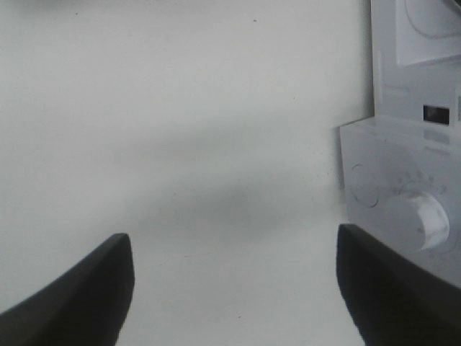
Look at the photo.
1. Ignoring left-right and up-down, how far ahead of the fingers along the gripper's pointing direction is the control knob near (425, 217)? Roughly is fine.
9 centimetres
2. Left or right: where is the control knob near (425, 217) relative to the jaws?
right
